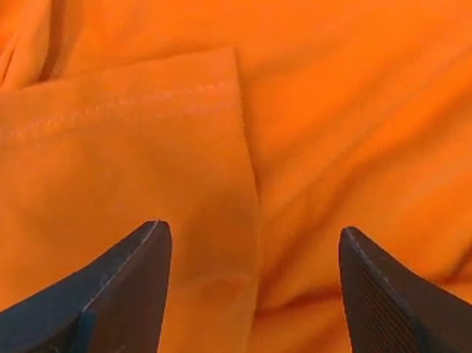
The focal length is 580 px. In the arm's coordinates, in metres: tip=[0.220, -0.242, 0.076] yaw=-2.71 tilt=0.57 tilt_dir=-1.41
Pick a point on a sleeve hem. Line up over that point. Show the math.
Sleeve hem: pixel (91, 110)
Going straight down, the gripper lands at: (226, 171)
Gap right in the picture: about -0.042 m
Gap up in the picture: about 0.024 m
Picture right, in the arm's axes = (cos(yaw), sin(yaw)) = (cos(-2.71), sin(-2.71)) = (-0.908, -0.418)
Picture up, in the arm's axes = (-sin(yaw), cos(yaw)) = (0.418, -0.908)
Move = gap right * picture right + gap up * picture up = -0.042 * (-0.908, -0.418) + 0.024 * (0.418, -0.908) = (0.048, -0.004) m
Goal = tip + move = (0.220, -0.242) + (0.048, -0.004) = (0.268, -0.246) m
Length of the move = sqrt(0.048^2 + (-0.004)^2) = 0.048 m
Lined up already (within 0.02 m)? 0.048 >= 0.02, so no
